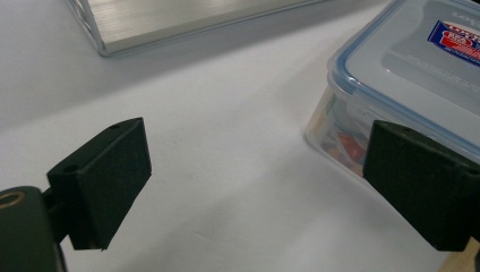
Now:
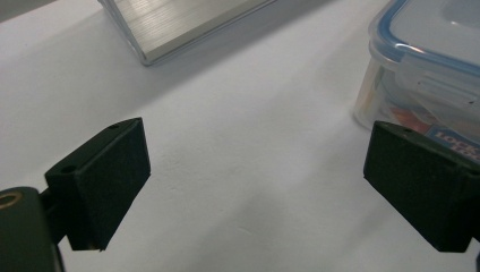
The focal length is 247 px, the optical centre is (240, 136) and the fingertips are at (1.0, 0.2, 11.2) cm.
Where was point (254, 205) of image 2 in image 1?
[209, 211]
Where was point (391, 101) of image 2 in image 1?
[338, 126]
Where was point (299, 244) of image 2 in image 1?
[250, 249]
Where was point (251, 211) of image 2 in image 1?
[206, 216]
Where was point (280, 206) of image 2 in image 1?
[234, 213]
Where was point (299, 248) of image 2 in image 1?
[249, 254]
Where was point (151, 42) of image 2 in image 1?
[112, 33]
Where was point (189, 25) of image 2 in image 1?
[157, 25]
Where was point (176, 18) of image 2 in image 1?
[142, 15]
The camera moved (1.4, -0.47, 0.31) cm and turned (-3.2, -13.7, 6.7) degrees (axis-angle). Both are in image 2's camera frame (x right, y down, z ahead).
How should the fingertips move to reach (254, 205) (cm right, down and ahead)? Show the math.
Match in image 1: (209, 211)
Lens distortion: small
With the camera's turn undone = (209, 211) rotated by (3.2, 13.7, -6.7) degrees = (276, 196)
Disparity in x = 276 - 254 = 22 px
Pixels from centre = 276 - 240 = 36 px
Depth = (focal length * move right - pixels from centre * move ahead) / disparity = (247 * 1.4 - 36 * 0.31) / 22 = (345.8 - 11.16) / 22 = 334.64 / 22 = 15.2 cm
Right of the camera = (x - centre x) * depth / focal length = (254 - 240) * 15.2 / 247 = 0.9 cm
Down from the camera = (y - centre y) * depth / focal length = (205 - 136) * 15.2 / 247 = 4.2 cm
Offset = (right, down, depth) - fingertips = (0.9, 4.2, 15.2) - (1.0, 0.2, 11.2) = (-0.1, 4.0, 4.0) cm
Is that point where the fingertips would close? no
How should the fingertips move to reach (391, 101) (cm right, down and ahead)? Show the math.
Match in image 1: (338, 126)
Lens distortion: small
With the camera's turn undone = (338, 126) rotated by (3.2, 13.7, -6.7) degrees = (413, 93)
Disparity in x = 413 - 391 = 22 px
Pixels from centre = 413 - 240 = 173 px
Depth = (focal length * move right - pixels from centre * move ahead) / disparity = (247 * 1.4 - 173 * 0.31) / 22 = (345.8 - 53.63) / 22 = 292.17 / 22 = 13.3 cm
Right of the camera = (x - centre x) * depth / focal length = (391 - 240) * 13.3 / 247 = 8.1 cm
Down from the camera = (y - centre y) * depth / focal length = (101 - 136) * 13.3 / 247 = -1.9 cm
Offset = (right, down, depth) - fingertips = (8.1, -1.9, 13.3) - (1.0, 0.2, 11.2) = (7.1, -2.1, 2.1) cm
Is that point where the fingertips would close? no
